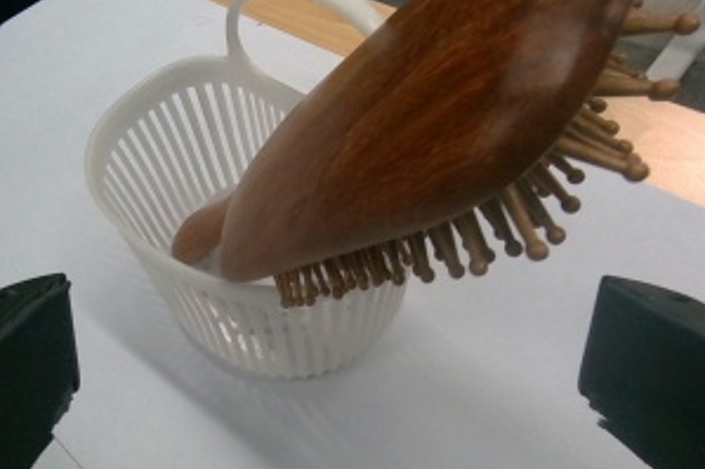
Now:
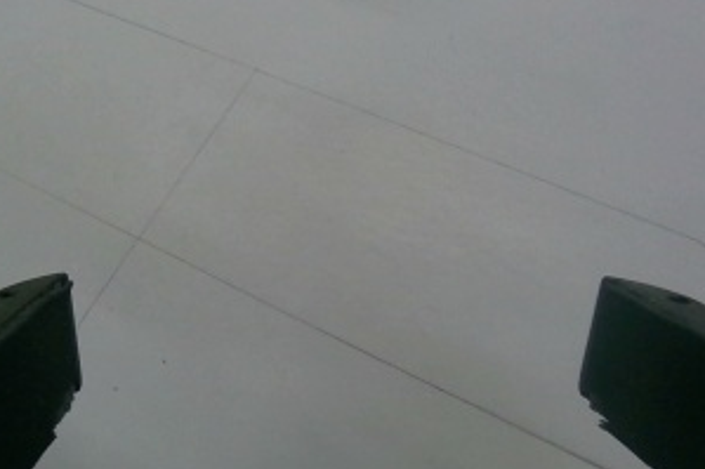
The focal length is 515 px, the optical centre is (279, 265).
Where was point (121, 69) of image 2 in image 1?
out of view
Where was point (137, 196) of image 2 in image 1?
out of view
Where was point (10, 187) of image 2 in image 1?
out of view
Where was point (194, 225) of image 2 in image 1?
out of view
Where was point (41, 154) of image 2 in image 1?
out of view
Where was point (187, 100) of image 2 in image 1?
out of view
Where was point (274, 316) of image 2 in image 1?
out of view
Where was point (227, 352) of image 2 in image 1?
out of view
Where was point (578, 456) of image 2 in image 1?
out of view
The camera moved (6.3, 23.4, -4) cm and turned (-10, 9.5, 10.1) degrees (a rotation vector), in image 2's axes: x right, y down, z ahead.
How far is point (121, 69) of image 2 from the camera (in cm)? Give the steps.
Match in image 1: out of view, so can't triangulate
Depth ≈ 23.1 cm
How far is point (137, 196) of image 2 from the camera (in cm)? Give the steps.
Match in image 1: out of view, so can't triangulate
Depth ≈ 20.6 cm
